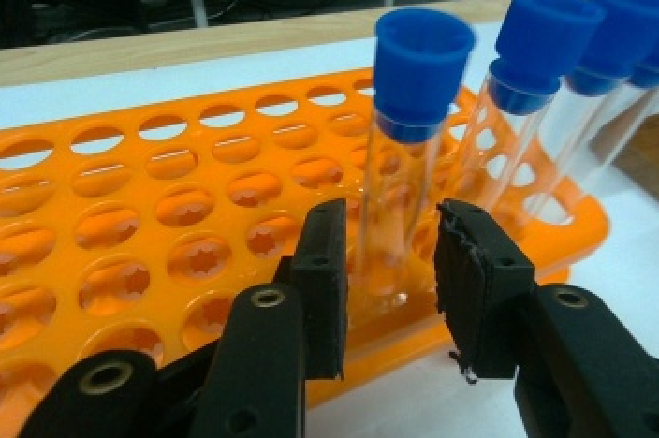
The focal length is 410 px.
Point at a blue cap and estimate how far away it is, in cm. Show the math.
Position in the image: (425, 38)
Endpoints: (375, 72), (459, 78)
Apparent size = √((459 − 375)² + (78 − 72)²) = 84 px
Physical size ≈ 1.4 cm
Distance from the camera = focal length × physical size ÷ apparent size = 410 × 1.4 ÷ 84 = 6.8 cm
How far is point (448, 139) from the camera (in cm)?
16.2
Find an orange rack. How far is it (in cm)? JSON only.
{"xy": [133, 206], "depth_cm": 12.8}
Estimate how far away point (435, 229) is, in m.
0.11
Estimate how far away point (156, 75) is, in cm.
26.4
